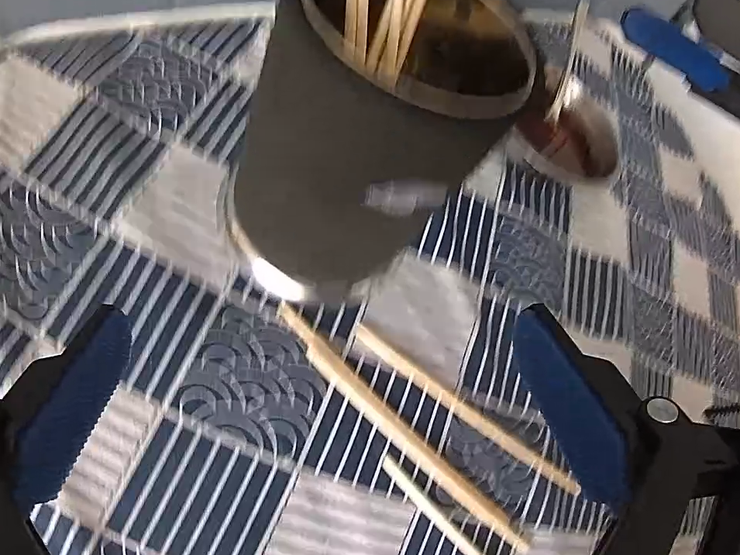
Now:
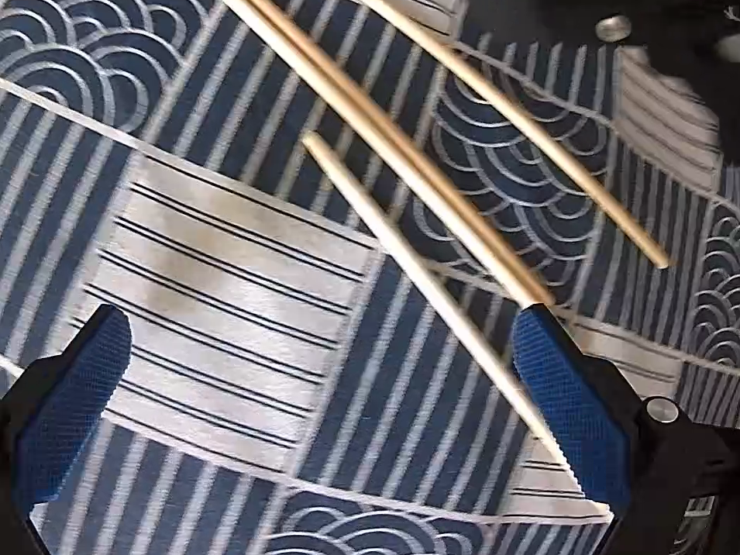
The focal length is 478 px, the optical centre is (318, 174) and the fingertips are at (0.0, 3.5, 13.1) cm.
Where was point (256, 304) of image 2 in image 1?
[358, 544]
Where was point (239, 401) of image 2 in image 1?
out of view
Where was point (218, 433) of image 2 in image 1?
out of view
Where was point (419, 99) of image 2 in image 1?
[439, 431]
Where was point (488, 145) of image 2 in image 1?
[474, 451]
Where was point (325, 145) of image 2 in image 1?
[392, 462]
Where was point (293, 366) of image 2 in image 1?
out of view
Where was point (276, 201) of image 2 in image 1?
[367, 495]
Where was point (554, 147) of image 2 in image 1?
[513, 441]
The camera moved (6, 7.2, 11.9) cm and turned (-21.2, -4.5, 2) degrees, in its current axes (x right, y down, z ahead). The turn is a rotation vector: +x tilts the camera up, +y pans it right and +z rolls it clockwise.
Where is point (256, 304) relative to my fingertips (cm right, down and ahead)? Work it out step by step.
In image 1: (358, 544)
Lens distortion: too large to triangulate
Depth ≈ 12.4 cm
Right of the camera = (x - centre x) × depth / focal length = (256 - 318) × 12.4 / 478 = -1.6 cm
Down from the camera = (y - centre y) × depth / focal length = (304 - 174) × 12.4 / 478 = 3.4 cm
Offset = (right, down, depth) - fingertips = (-1.6, 3.4, 12.4) - (0.0, 3.5, 13.1) = (-1.6, -0.1, -0.7) cm
Between the fingers? yes
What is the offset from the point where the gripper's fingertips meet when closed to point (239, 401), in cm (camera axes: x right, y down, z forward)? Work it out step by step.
In image 1: out of view, so can't triangulate
Depth ≈ 11.7 cm
Right of the camera ≈ -2.1 cm
Down from the camera ≈ 6.1 cm
Offset = (right, down, depth) - fingertips = (-2.1, 6.1, 11.7) - (0.0, 3.5, 13.1) = (-2.1, 2.6, -1.4) cm
Between the fingers? no
